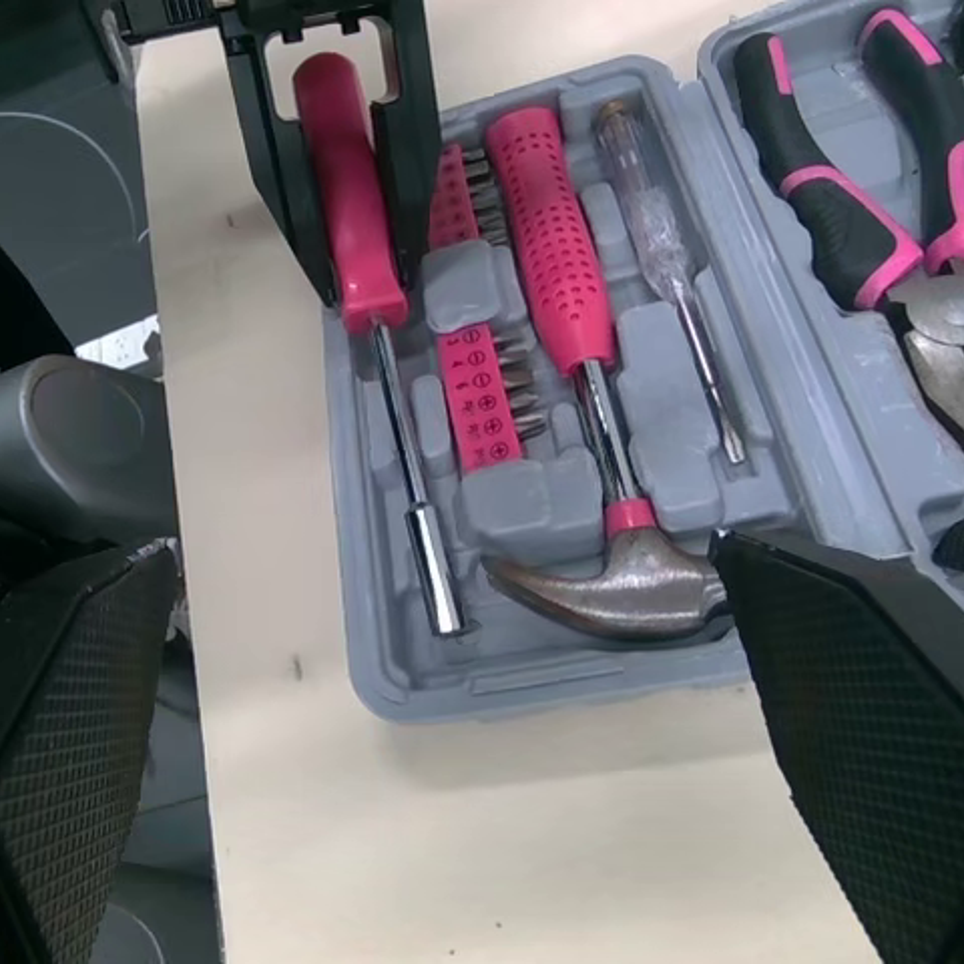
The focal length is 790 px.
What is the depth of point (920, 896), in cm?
6.3
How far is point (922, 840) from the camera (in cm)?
6.3
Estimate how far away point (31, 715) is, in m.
0.061
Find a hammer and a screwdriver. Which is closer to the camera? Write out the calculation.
Hammer: at (657, 593), depth ≈ 18.2 cm
Screwdriver: at (328, 89), depth ≈ 21.4 cm
Compare the depths: 18.2 < 21.4
Closer: hammer
